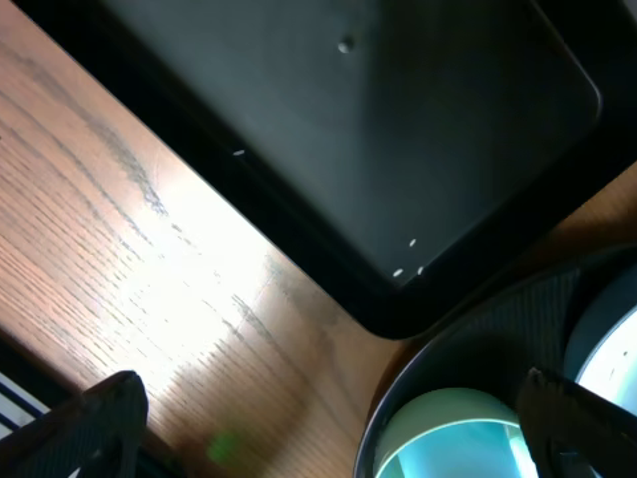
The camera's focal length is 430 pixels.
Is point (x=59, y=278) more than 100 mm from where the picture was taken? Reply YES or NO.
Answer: YES
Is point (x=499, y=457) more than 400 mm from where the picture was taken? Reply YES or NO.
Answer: NO
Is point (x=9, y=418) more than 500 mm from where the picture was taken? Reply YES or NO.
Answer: NO
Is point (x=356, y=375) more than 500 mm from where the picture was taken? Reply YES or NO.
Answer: NO
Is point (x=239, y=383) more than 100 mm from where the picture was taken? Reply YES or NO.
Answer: YES
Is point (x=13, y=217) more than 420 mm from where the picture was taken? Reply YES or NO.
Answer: NO
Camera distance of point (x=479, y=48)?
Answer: 226 mm or so.
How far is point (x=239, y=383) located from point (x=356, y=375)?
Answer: Straight line: 80 mm.
